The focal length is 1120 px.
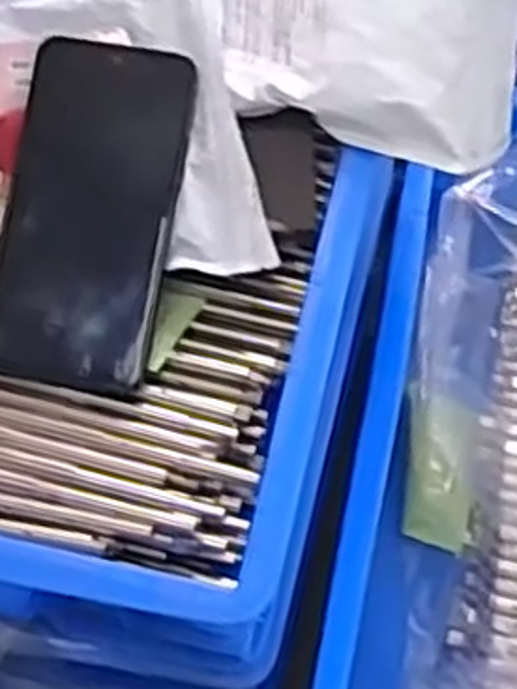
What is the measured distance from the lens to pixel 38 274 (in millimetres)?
512

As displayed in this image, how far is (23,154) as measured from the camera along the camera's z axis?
531 mm

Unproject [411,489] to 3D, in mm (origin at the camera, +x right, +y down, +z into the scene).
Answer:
(90, 85, 656)

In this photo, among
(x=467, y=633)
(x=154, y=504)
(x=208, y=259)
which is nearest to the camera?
(x=154, y=504)

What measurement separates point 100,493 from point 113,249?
11.2 cm

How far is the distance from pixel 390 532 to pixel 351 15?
0.29 meters

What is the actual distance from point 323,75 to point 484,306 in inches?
6.97

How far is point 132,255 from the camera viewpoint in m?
0.52

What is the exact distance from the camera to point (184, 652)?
52.1cm

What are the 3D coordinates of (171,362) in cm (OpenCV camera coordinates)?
(-4.0, 0.8, 52.7)

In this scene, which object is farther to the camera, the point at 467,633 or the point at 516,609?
the point at 467,633

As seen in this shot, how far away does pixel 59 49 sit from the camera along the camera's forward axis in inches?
20.98

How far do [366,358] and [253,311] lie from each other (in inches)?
3.21

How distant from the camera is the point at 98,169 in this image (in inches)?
20.63

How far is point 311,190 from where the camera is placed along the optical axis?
55.0 centimetres

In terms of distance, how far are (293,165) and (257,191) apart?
1.05 inches

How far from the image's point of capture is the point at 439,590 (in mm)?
645

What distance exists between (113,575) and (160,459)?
7.5 cm

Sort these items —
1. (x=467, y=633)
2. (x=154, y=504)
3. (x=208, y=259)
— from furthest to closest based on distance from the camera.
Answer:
(x=467, y=633), (x=208, y=259), (x=154, y=504)

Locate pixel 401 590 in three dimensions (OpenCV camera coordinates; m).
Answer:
(0.083, 0.142, 0.645)

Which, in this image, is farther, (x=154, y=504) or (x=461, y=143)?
(x=461, y=143)

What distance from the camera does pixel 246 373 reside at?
21.00 inches
